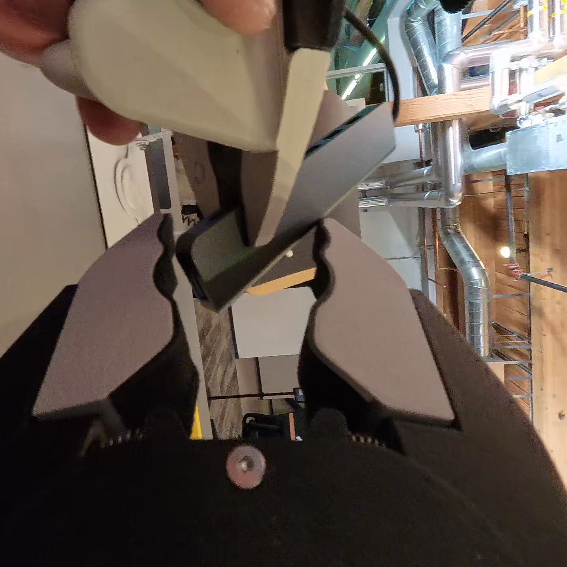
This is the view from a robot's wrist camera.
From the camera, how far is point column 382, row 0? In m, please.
3.95 meters
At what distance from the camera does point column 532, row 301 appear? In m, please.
3.25 meters
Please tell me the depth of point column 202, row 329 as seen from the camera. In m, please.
3.49 meters
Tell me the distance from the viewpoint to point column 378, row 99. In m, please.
4.68 meters
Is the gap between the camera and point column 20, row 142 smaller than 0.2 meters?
no
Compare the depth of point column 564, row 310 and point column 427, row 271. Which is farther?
point column 427, row 271
